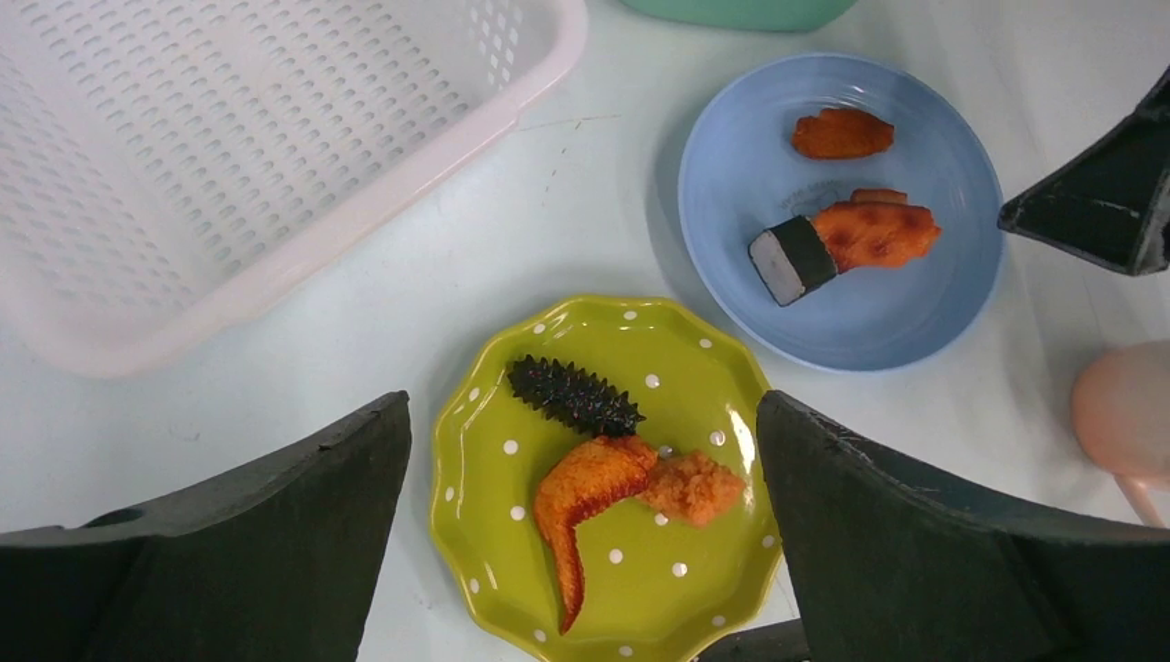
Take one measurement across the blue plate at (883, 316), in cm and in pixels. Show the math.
True size: about 19.6 cm
Opposite edges: (840, 55), (840, 370)
Size in pixels = 370 - 55 = 315 px
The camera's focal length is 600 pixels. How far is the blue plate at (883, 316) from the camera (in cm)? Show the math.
Depth = focal length * true size / size in pixels = 600 * 19.6 / 315 = 37.3 cm
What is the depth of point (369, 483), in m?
0.12
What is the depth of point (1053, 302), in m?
0.37
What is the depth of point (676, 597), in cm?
31.3
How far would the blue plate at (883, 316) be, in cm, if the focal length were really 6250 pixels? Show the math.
Depth = focal length * true size / size in pixels = 6250 * 19.6 / 315 = 388.9 cm
